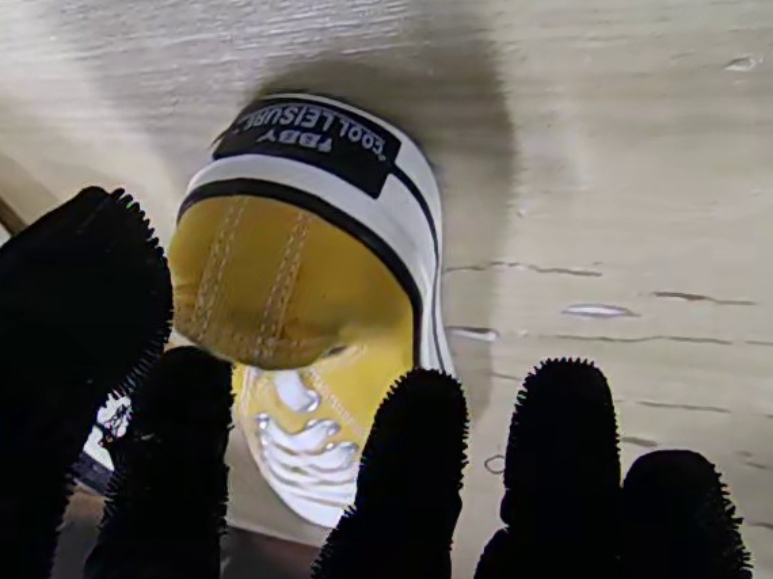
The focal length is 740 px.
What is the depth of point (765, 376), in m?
0.22
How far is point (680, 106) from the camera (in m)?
0.15
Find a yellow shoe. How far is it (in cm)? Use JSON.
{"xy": [305, 242], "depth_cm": 15.5}
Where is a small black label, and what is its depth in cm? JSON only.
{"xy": [300, 129], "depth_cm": 17.1}
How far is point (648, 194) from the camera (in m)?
0.17
